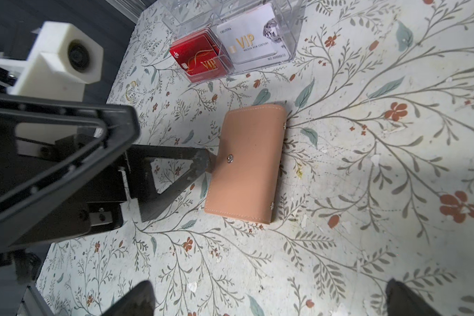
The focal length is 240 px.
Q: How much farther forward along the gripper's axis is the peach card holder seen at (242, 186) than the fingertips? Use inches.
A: ~4.7 inches
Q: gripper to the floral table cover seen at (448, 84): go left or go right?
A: Right
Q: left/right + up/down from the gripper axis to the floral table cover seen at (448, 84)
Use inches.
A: Right by 5.1 inches and up by 2.2 inches
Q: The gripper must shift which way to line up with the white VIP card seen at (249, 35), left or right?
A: Left
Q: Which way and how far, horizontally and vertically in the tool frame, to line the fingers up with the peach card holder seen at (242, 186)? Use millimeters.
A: Left by 24 millimeters and down by 29 millimeters
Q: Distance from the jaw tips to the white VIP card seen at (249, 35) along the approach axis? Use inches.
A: ~9.6 inches
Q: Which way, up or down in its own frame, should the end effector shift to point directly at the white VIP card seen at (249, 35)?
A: Up
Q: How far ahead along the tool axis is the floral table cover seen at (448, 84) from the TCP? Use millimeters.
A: ~111 millimeters
